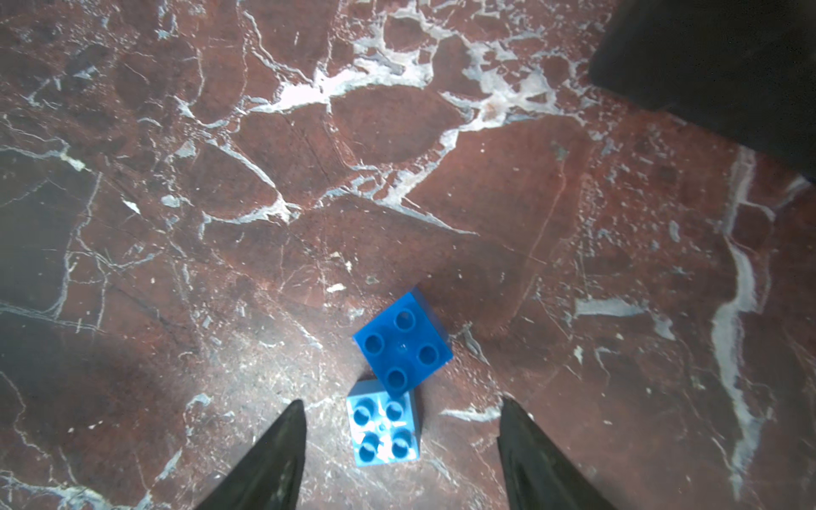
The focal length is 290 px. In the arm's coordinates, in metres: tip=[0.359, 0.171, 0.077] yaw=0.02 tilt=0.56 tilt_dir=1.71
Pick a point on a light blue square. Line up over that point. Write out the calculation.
Light blue square: pixel (382, 426)
Where the gripper would land: (408, 383)
Gap right in the picture ≈ -0.014 m
Gap up in the picture ≈ -0.026 m
Picture right, in the arm's axes = (cos(yaw), sin(yaw)) = (cos(0.02), sin(0.02)) = (1.000, 0.020)
Picture up, in the arm's axes = (-sin(yaw), cos(yaw)) = (-0.020, 1.000)
Move = gap right · picture right + gap up · picture up = -0.014 · (1.000, 0.020) + (-0.026) · (-0.020, 1.000) = (-0.013, -0.026) m
Target = tip + move = (0.359, 0.171) + (-0.013, -0.026) = (0.346, 0.145) m
Length of the move = √((-0.013)² + (-0.026)²) = 0.029 m
Lined up to begin with (within 0.02 m)? 0.029 ≥ 0.02, so no
